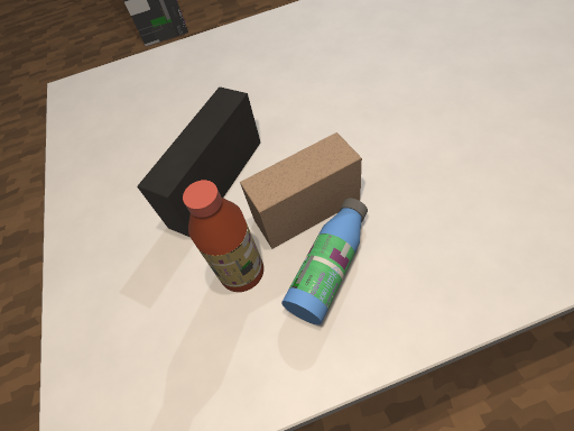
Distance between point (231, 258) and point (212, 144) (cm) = 15.3
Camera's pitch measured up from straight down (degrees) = 34
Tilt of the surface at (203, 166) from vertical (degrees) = 0
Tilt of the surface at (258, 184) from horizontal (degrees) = 0
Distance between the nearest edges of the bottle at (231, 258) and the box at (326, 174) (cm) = 1.7
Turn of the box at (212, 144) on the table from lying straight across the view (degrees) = 63
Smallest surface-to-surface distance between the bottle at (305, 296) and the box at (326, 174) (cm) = 0.4
